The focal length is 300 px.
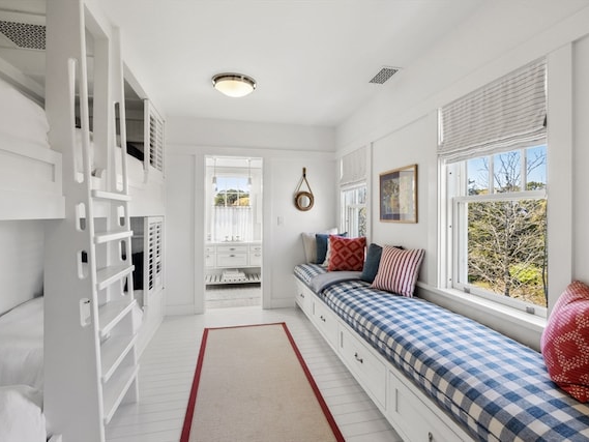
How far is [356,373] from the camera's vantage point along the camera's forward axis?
2232 mm

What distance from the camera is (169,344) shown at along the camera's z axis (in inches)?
124

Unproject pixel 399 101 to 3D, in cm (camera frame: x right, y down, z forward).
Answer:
(99, -113, 286)

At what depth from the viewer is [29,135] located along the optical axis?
128 cm

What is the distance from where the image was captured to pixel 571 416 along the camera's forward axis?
97cm

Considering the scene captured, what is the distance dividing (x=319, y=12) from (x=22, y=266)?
3.14 metres

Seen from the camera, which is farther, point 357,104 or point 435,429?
point 357,104

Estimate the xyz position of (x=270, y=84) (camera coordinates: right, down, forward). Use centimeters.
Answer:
(-24, -139, 312)

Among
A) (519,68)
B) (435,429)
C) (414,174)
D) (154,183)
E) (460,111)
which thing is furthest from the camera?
(154,183)

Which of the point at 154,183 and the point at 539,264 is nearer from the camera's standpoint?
the point at 539,264

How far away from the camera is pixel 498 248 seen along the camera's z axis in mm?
1994

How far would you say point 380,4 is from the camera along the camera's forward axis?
1.91 meters

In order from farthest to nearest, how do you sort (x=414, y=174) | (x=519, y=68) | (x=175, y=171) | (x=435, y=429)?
(x=175, y=171) → (x=414, y=174) → (x=519, y=68) → (x=435, y=429)

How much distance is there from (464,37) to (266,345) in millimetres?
3061

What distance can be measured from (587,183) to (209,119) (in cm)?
397

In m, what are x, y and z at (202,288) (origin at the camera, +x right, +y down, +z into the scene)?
(-1.24, 0.91, 4.15)

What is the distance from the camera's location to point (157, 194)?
358 centimetres

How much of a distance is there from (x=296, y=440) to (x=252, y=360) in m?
1.06

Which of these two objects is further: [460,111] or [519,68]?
[460,111]

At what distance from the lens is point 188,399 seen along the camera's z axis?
86.2 inches

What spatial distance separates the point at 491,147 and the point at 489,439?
1.58 meters

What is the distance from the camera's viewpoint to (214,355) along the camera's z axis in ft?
9.37

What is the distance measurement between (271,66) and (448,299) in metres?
2.45
